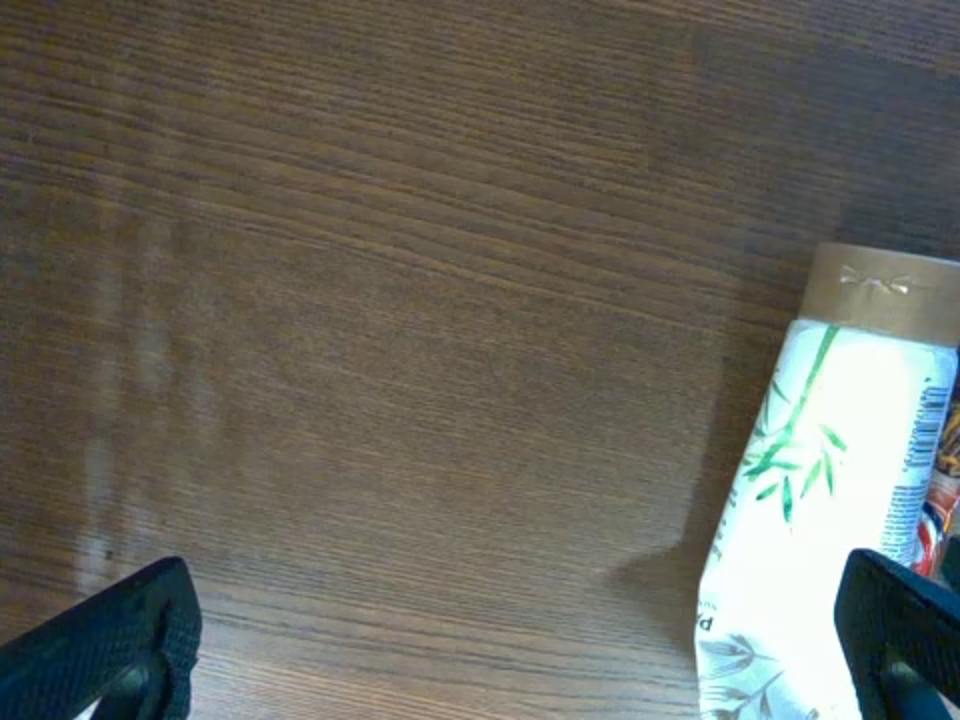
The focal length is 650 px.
Input: How far in the gripper's pointing direction does the barcode lie beyond the fingertips? No need to be exact.
Output: 10 cm
Input: Q: lateral offset of the barcode from the end effector's fingertips. No need to be exact.
Output: right 13 cm
